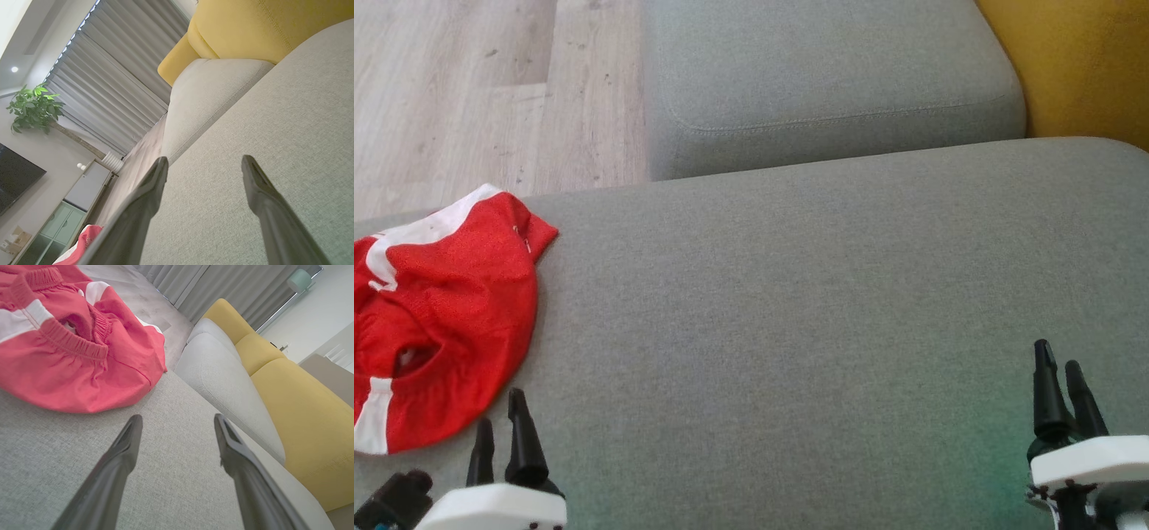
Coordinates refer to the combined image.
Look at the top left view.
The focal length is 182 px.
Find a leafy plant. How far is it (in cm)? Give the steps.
Position in the image: (34, 108)
Opposite edges: (34, 128), (36, 86)
Size in pixels = sqrt((36 - 34)**2 + (128 - 86)**2) = 42 px
Actual size ~ 66.1 cm
Distance from the camera = focal length * actual size / size in pixels = 182 * 66.1 / 42 = 286.4 cm
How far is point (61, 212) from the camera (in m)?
2.011
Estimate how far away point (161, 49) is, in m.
3.310
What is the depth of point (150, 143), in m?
2.876
